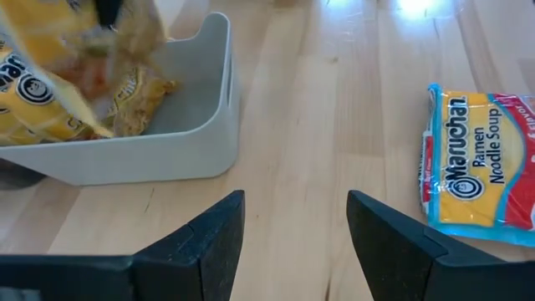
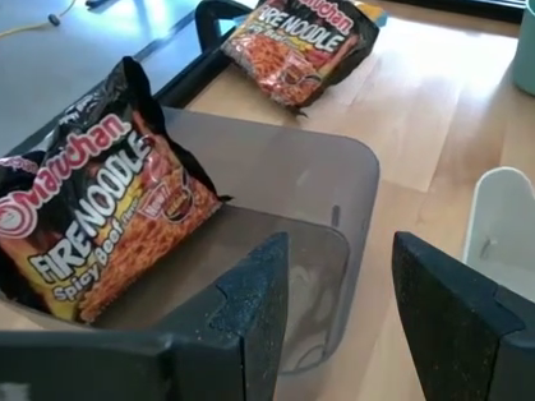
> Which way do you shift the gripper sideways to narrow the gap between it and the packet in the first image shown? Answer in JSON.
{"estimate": "right"}
